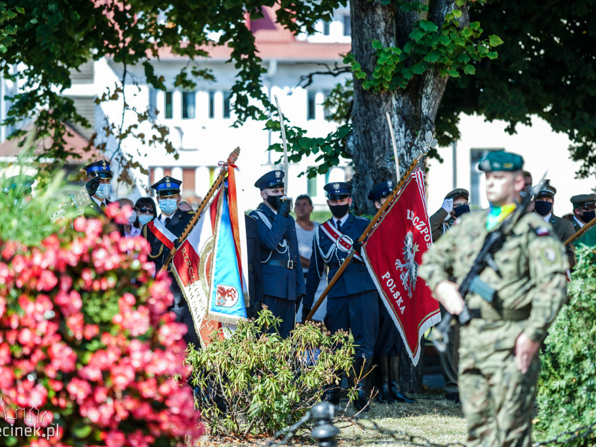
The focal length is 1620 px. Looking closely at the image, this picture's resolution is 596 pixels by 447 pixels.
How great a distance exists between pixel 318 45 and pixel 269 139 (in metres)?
5.04

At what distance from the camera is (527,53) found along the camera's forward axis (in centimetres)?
2595

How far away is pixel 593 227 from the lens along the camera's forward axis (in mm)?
18947

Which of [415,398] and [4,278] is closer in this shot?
[4,278]

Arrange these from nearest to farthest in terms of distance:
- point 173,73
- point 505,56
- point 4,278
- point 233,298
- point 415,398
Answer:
point 4,278 < point 233,298 < point 415,398 < point 505,56 < point 173,73

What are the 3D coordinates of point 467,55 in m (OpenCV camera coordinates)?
(2.06, -2.04, 19.64)

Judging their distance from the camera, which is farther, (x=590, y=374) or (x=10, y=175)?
(x=590, y=374)

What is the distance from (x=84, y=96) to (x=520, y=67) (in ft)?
171

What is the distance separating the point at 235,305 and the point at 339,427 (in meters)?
1.49

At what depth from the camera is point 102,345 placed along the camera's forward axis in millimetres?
7650

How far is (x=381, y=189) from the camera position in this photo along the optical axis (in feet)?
61.2

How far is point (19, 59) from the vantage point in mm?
24315

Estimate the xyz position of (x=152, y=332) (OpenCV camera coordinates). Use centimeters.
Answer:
(-73, 54, 807)

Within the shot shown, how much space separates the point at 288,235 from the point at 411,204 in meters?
1.37

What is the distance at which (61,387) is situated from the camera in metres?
7.48

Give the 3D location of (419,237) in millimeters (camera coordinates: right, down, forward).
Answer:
(1297, 151, 17307)

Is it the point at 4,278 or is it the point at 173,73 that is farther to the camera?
the point at 173,73

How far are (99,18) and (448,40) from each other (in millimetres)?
7389

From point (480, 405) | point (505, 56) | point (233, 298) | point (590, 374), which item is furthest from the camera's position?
point (505, 56)

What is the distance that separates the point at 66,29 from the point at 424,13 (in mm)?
5352

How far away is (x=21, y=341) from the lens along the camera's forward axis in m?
7.46

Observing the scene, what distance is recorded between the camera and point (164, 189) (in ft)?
58.8

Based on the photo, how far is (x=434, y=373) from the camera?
23.5 m
